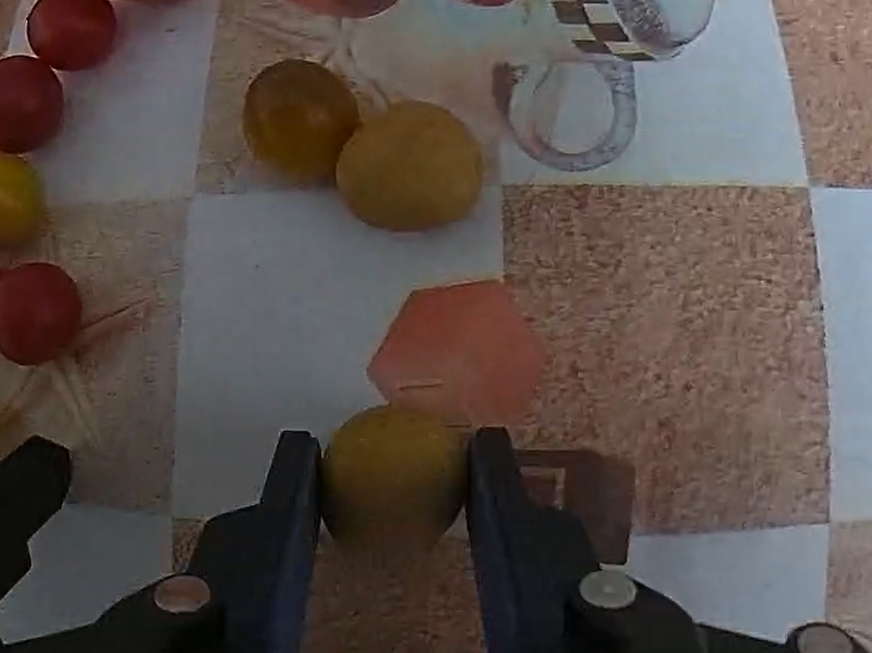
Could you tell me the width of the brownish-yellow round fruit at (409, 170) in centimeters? 2.5 cm
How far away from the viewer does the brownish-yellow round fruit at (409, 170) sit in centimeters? 12.4 cm
